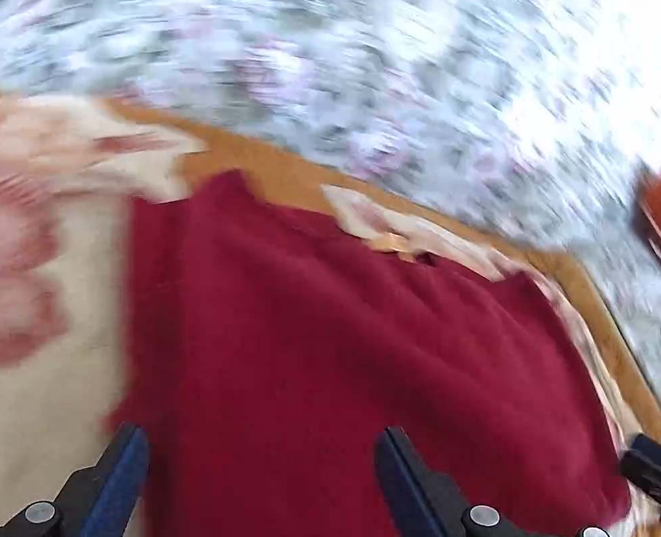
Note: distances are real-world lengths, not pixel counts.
The straight-line distance between point <113, 302> and point <332, 174> is 13.2 inches.
The straight-line distance between point <542, 173> and point <400, 60> is 10.8 inches.
The straight-line distance between point <79, 233> and point <323, 82> is 12.7 inches.
Depth-wise, point <542, 173> exceeds point <400, 60> by 4.1 inches.
Between point <332, 174> and point <79, 233>, the object deeper in the scene is point <332, 174>.
From where the picture was taken, point <589, 391> is about 12.8 inches away.
Looking through the camera, point <113, 302> is about 8.0 inches away.
Looking through the camera, point <323, 82> is about 17.4 inches away.
